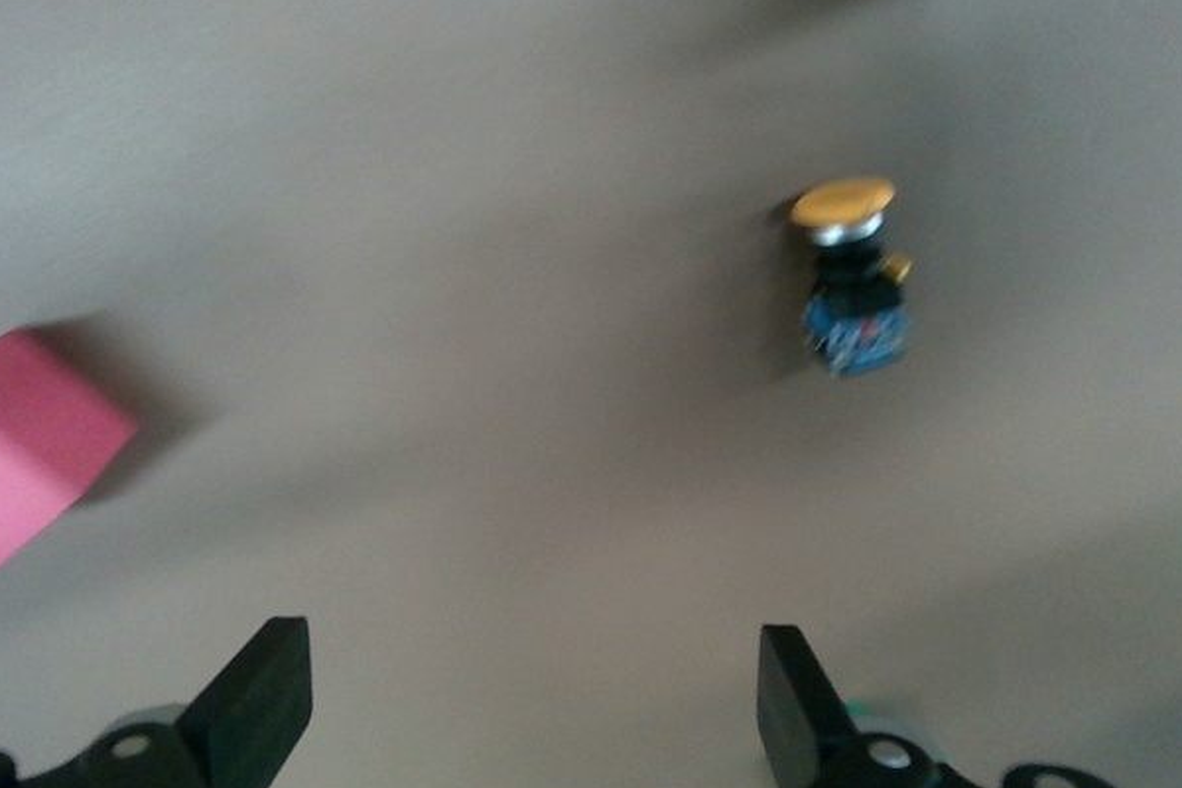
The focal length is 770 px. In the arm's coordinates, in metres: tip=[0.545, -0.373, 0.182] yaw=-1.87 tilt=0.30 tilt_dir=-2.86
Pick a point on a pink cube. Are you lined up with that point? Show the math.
Pink cube: pixel (32, 432)
Where the gripper would land: (487, 379)
Error right in the picture: about -0.162 m
Error up in the picture: about 0.010 m (measured in the arm's xy plane; from this camera angle, the point appears below the landing spot)
Picture right, in the arm's axes = (cos(yaw), sin(yaw)) = (cos(-1.87), sin(-1.87)) = (-0.295, -0.956)
Picture up, in the arm's axes = (-sin(yaw), cos(yaw)) = (0.956, -0.295)
Move = error right * picture right + error up * picture up = -0.162 * (-0.295, -0.956) + 0.010 * (0.956, -0.295) = (0.057, 0.152) m
Target = tip + move = (0.545, -0.373) + (0.057, 0.152) = (0.602, -0.221) m
Distance to move = sqrt(0.057^2 + 0.152^2) = 0.162 m
Lined up (within 0.02 m)? 0.162 >= 0.02, so no
